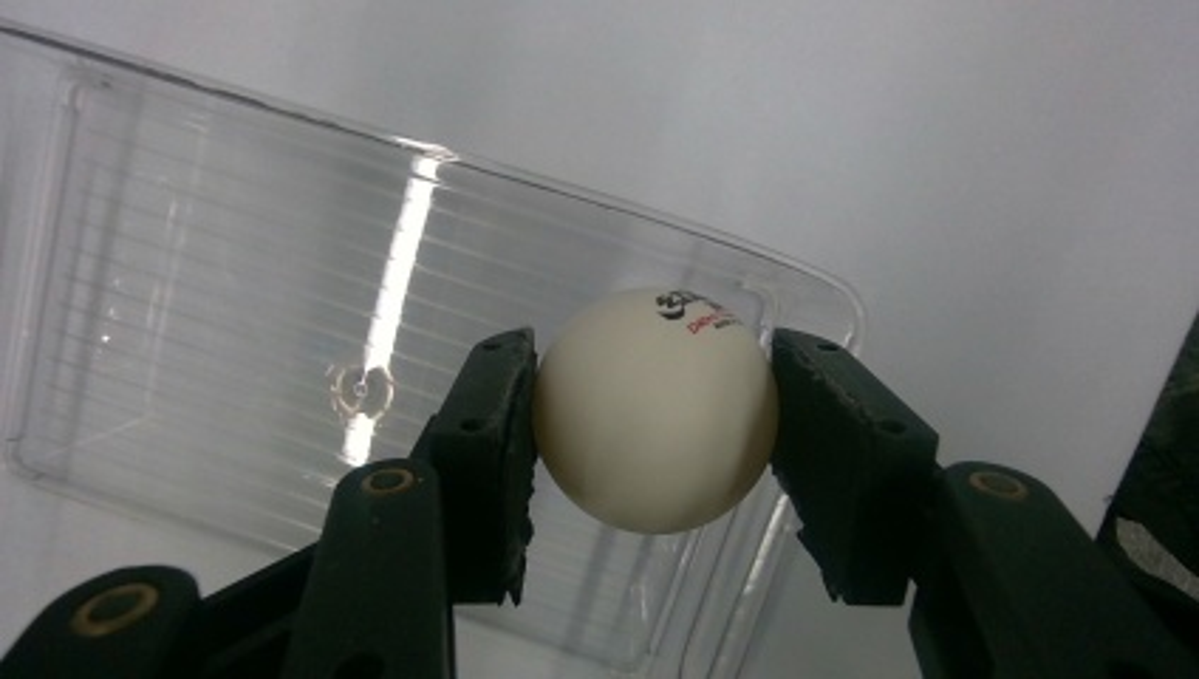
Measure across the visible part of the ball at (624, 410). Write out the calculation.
Physical span ≈ 3.2 cm
Endpoints: (535, 410), (776, 410)
Apparent span = 776 - 535 = 241 px
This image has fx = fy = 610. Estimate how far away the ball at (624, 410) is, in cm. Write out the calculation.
Distance = focal length · physical span / apparent span = 610 · 3.2 / 241 = 8.1 cm
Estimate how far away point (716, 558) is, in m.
0.22
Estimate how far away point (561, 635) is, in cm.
22.7
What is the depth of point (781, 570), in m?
0.22
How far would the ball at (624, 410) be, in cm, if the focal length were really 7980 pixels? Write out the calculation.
Distance = focal length · physical span / apparent span = 7980 · 3.2 / 241 = 106.0 cm
